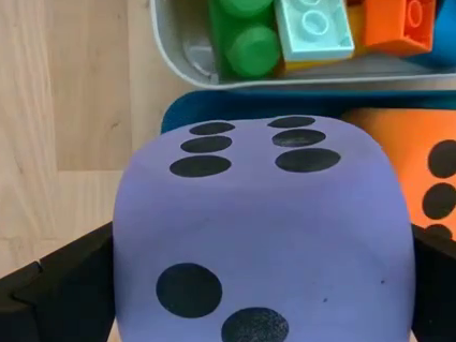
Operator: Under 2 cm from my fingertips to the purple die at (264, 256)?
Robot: No.
